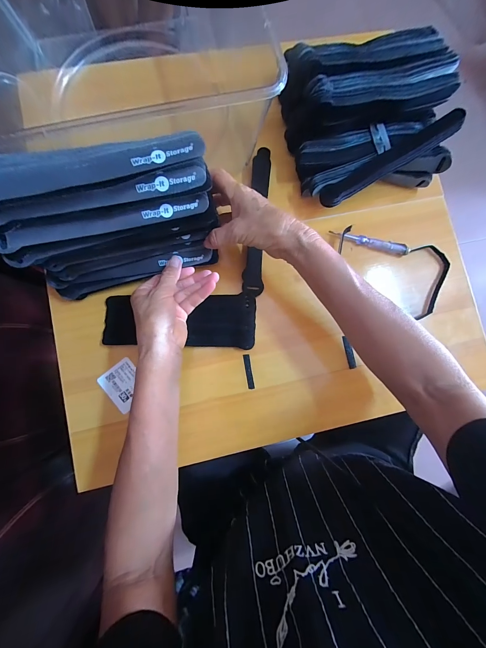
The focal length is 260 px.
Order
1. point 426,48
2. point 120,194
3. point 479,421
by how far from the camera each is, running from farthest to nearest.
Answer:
point 426,48, point 120,194, point 479,421

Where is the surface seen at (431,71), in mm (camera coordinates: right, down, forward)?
(232, -311, 325)

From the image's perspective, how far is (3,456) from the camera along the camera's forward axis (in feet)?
1.287

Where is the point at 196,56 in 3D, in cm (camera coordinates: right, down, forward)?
(-7.1, -41.1, 40.5)

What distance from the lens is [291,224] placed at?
27.1 centimetres

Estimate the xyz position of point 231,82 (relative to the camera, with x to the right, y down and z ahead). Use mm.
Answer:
(-17, -365, 398)

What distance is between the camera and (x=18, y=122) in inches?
10.62

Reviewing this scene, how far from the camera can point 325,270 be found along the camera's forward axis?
10.76 inches

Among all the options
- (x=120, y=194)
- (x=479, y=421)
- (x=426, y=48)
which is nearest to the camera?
(x=479, y=421)

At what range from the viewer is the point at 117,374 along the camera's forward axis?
1.159 feet

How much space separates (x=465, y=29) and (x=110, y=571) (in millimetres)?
1881

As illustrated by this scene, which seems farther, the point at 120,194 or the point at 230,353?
the point at 230,353

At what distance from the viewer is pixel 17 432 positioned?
428 millimetres

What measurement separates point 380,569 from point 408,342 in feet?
0.626

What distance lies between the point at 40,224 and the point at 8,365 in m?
0.316

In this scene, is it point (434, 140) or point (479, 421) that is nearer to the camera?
point (479, 421)

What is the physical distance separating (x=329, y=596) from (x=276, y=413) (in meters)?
0.195

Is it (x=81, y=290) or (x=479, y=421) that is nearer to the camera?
(x=479, y=421)

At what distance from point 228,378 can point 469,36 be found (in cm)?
165.6

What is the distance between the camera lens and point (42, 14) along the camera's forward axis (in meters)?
0.624

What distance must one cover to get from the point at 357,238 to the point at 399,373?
0.680ft

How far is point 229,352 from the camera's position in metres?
0.364

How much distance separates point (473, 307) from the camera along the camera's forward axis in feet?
1.270
